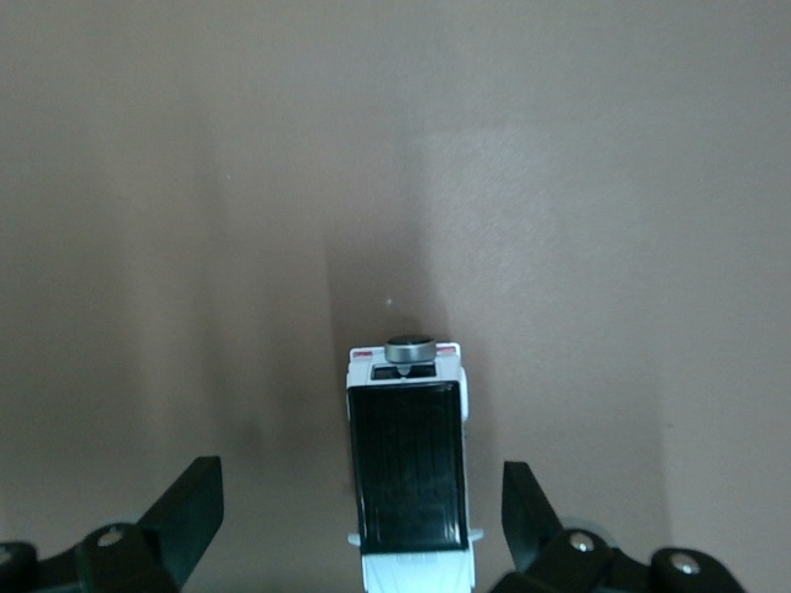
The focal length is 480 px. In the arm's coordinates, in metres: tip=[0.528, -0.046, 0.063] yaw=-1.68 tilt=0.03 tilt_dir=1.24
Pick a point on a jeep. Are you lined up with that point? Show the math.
Jeep: pixel (409, 476)
Spot straight below the gripper: (370, 452)
Offset right in the picture ≈ 0.015 m
Offset up in the picture ≈ -0.009 m
Picture right, in the arm's axes = (cos(yaw), sin(yaw)) = (cos(-1.68), sin(-1.68)) = (-0.109, -0.994)
Picture up, in the arm's axes = (-sin(yaw), cos(yaw)) = (0.994, -0.109)
Move = offset right × picture right + offset up × picture up = 0.015 × (-0.109, -0.994) + (-0.009) × (0.994, -0.109) = (-0.011, -0.014) m
Target = tip + move = (0.528, -0.046) + (-0.011, -0.014) = (0.517, -0.060) m
Length of the move = √((-0.011)² + (-0.014)²) = 0.018 m
Lined up (within 0.02 m)? 0.018 < 0.02, so yes
